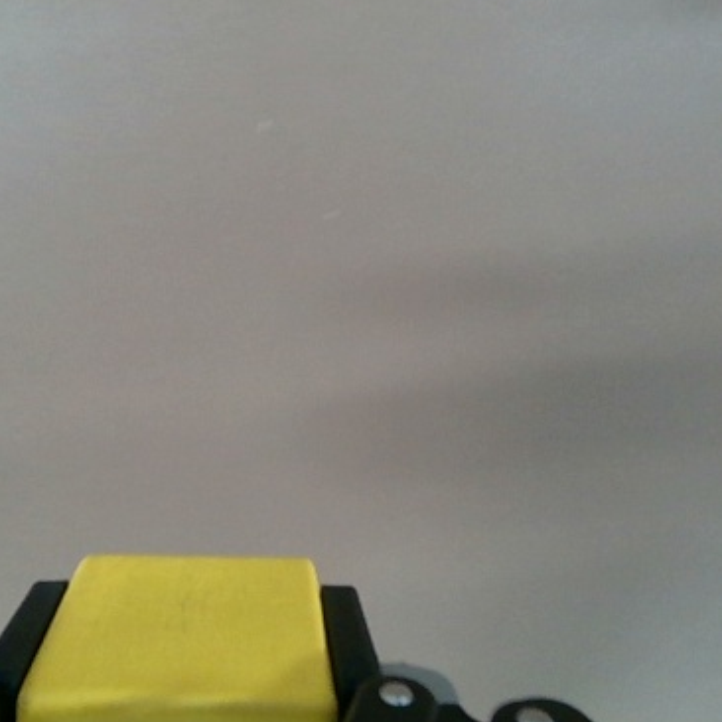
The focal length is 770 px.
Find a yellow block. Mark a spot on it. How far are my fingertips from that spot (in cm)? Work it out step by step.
Where the fingertips would meet: pixel (199, 628), depth ~ 16.4 cm
Yellow block: pixel (176, 701), depth ~ 12.1 cm
Ahead = object depth - fingertip depth = 12.1 - 16.4 = -4.3 cm
Right of the fingertips ~ -0.1 cm
Down from the fingertips ~ -0.4 cm
Straight-line distance = sqrt(ahead**2 + right**2 + down**2) = sqrt((-4.3)**2 + (-0.1)**2 + (-0.4)**2) = 4.3 cm
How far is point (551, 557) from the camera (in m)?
0.535
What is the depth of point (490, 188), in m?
0.464
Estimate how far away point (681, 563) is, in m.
0.538
